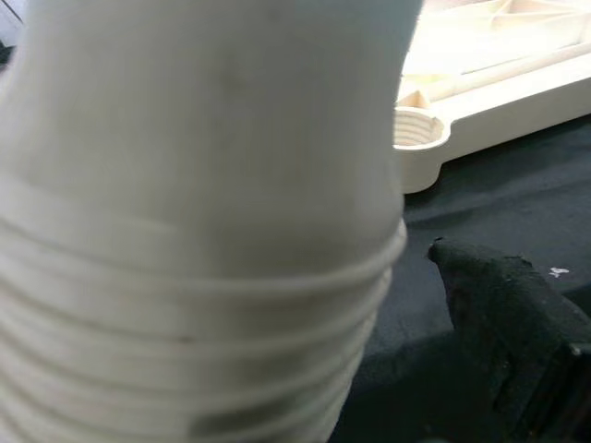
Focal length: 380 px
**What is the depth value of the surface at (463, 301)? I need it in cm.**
8.5 centimetres

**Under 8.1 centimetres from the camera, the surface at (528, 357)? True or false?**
True

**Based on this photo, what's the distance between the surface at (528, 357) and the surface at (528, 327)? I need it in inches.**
0.2 inches

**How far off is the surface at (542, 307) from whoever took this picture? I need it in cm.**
6.4 centimetres

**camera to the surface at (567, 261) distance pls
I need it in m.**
0.179 metres

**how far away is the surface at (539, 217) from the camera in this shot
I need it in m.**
0.204 metres

